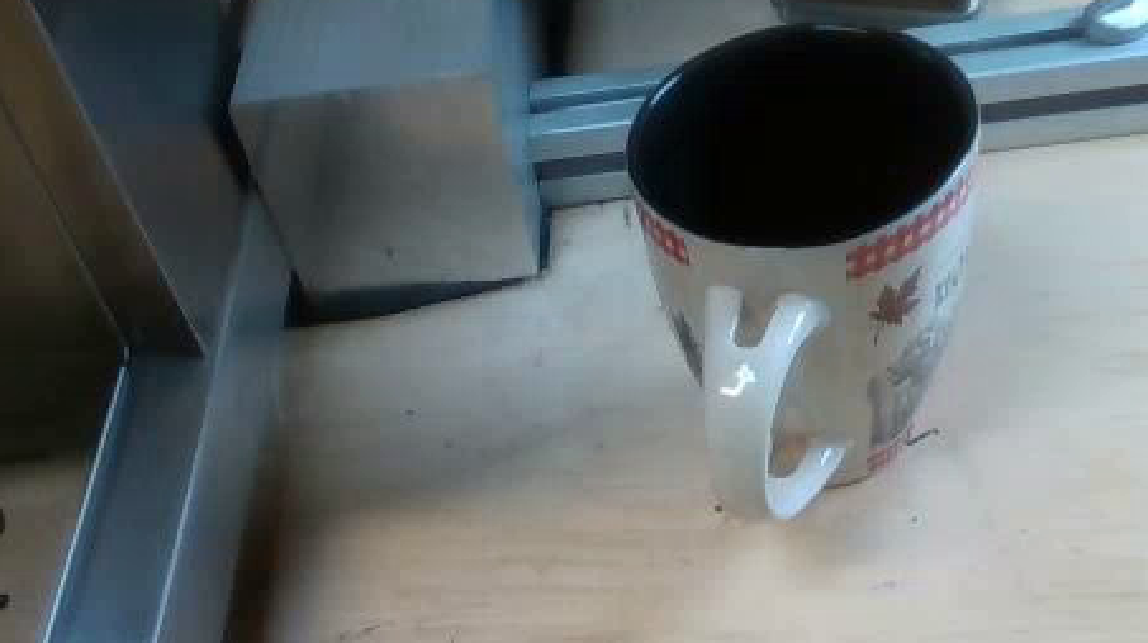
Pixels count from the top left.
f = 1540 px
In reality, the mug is 0.074 metres wide.
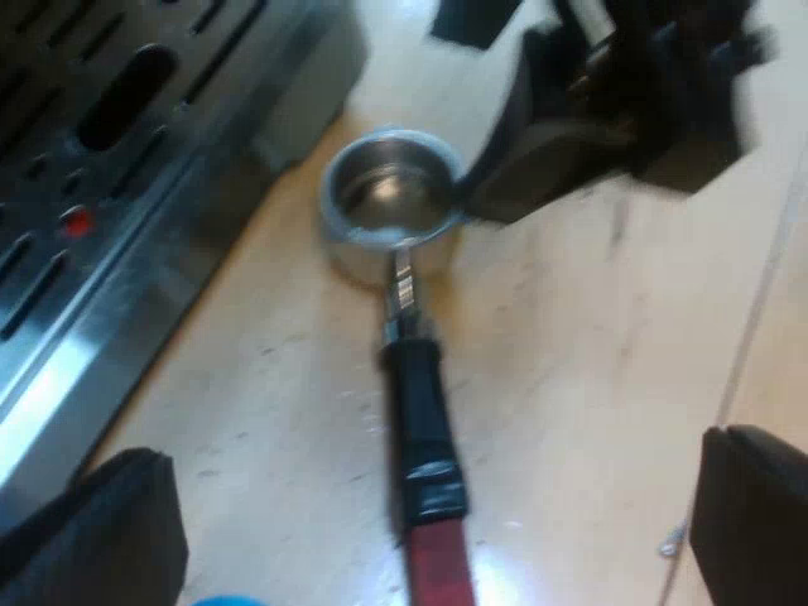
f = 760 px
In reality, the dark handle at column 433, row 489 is 0.020 metres wide.
